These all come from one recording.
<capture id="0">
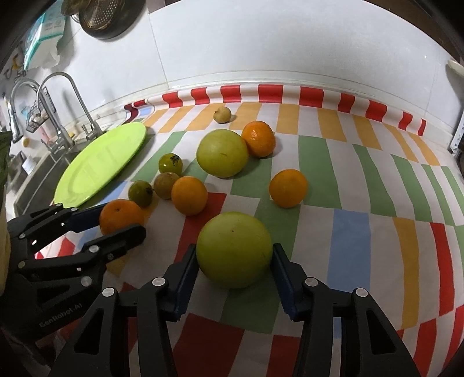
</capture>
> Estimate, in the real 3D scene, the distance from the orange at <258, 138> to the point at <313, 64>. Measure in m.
~0.216 m.
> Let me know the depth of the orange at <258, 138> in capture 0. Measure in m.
~0.174 m.
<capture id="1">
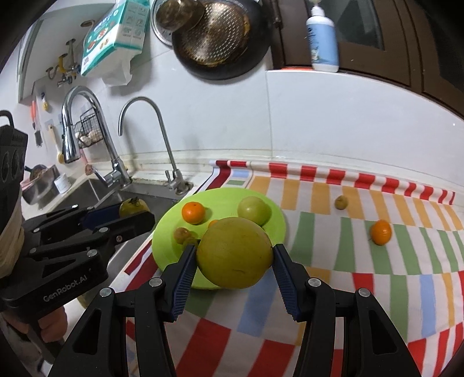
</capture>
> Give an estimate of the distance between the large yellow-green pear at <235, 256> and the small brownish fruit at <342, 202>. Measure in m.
~0.275 m.
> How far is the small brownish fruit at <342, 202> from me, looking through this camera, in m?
~0.288 m.
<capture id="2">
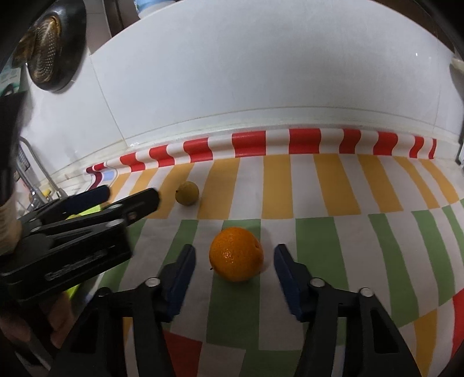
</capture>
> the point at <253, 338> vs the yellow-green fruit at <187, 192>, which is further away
The yellow-green fruit at <187, 192>.
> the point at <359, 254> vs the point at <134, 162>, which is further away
The point at <134, 162>.
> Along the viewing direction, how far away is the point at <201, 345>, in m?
~0.096 m.
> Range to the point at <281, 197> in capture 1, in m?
~0.353 m.
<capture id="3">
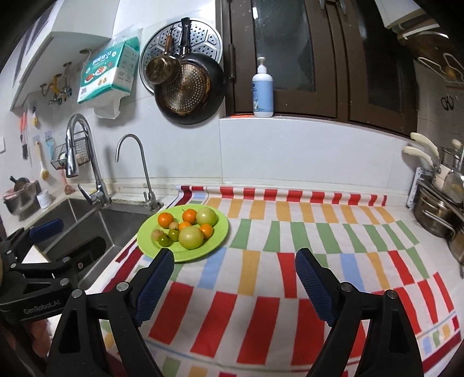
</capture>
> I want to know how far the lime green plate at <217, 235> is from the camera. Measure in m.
~0.381 m.
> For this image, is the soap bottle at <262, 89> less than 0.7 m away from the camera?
Yes.
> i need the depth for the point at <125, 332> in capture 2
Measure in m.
~0.103 m.
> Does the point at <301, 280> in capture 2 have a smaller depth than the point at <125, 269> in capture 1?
Yes.
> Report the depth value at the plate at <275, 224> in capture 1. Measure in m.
~0.272 m.
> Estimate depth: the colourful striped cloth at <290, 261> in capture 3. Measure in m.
~0.321 m.
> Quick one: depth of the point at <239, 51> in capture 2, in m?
~0.162 m.
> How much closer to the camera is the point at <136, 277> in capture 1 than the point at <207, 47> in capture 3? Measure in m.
0.141 m.
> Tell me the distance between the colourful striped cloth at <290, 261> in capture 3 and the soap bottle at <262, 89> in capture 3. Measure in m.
~0.438 m.
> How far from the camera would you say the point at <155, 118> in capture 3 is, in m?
~0.507 m.
